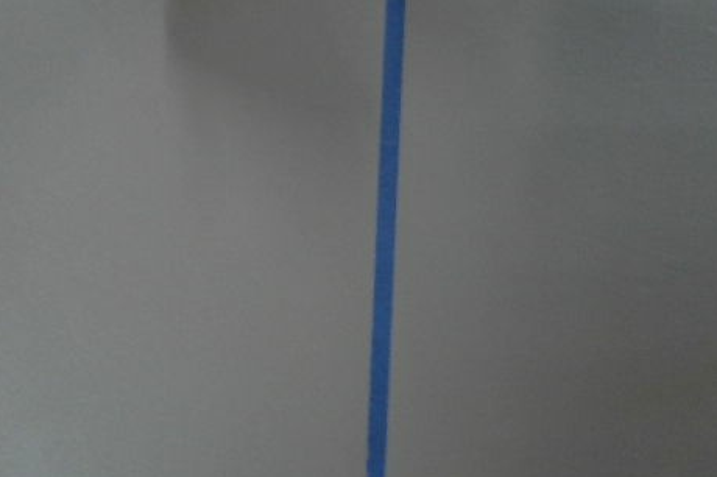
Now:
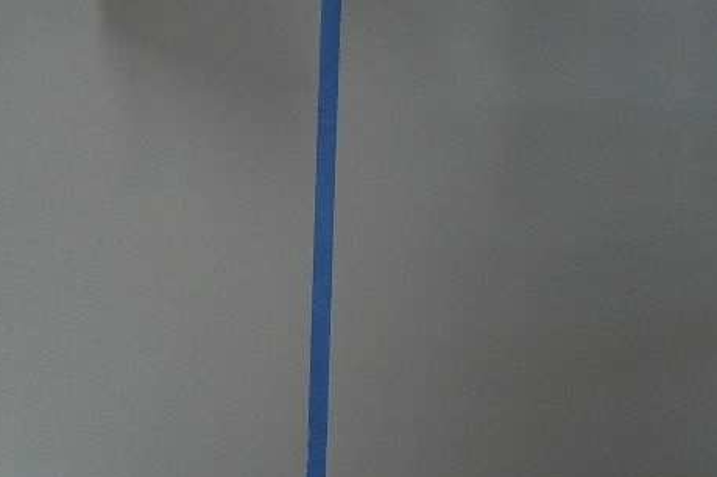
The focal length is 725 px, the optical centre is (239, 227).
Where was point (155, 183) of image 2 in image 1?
[217, 203]
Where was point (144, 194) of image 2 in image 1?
[206, 214]
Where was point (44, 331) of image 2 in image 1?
[107, 347]
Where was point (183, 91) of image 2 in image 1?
[245, 113]
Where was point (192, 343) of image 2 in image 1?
[252, 362]
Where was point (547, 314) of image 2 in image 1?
[615, 340]
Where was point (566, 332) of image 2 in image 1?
[634, 359]
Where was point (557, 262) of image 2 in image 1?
[624, 287]
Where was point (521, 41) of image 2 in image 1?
[587, 63]
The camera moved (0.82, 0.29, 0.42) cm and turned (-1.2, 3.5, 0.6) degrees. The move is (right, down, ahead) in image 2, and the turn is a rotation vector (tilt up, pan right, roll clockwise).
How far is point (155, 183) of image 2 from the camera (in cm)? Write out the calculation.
Match in image 1: (217, 203)
Lens distortion: small
Corrected for the turn = (217, 203) rotated by (1.2, -3.5, -0.6) degrees = (172, 188)
Shift in x = 172 - 155 = 17 px
Pixels from centre = 172 - 239 = -67 px
Depth = (focal length * move right - pixels from centre * move ahead) / shift = (725 * 0.82 - (-67) * 0.42) / 17 = (594.5 - (-28.14)) / 17 = 622.64 / 17 = 36.6 cm
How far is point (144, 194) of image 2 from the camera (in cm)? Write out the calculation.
Match in image 1: (206, 214)
Lens distortion: small
Corrected for the turn = (206, 214) rotated by (1.2, -3.5, -0.6) degrees = (161, 199)
Shift in x = 161 - 144 = 17 px
Pixels from centre = 161 - 239 = -78 px
Depth = (focal length * move right - pixels from centre * move ahead) / shift = (725 * 0.82 - (-78) * 0.42) / 17 = (594.5 - (-32.76)) / 17 = 627.26 / 17 = 36.9 cm
